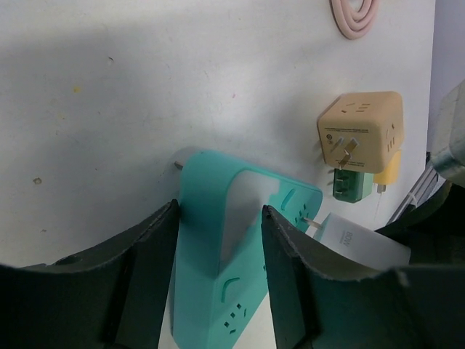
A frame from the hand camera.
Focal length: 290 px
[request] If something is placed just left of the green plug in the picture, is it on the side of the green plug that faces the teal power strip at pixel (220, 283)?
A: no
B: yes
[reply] B
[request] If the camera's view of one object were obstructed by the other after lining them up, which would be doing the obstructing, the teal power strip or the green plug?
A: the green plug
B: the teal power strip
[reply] B
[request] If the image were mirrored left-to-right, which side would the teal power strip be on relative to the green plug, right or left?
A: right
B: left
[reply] A
